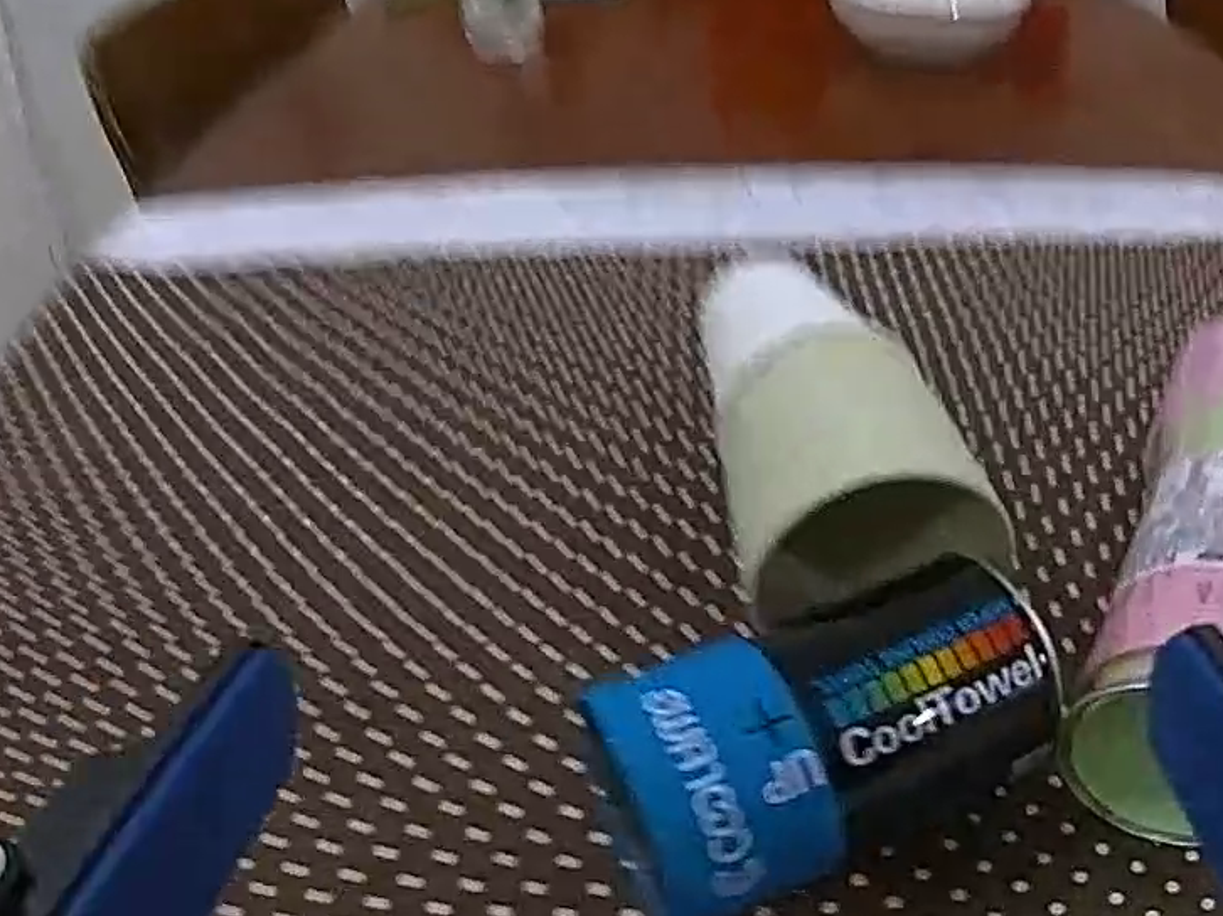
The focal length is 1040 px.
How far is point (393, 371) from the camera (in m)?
0.448
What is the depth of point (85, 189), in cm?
142.5
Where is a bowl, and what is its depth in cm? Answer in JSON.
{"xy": [964, 15], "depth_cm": 73.7}
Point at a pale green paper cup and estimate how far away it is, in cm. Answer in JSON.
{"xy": [853, 480], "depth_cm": 27.3}
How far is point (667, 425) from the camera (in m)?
0.415
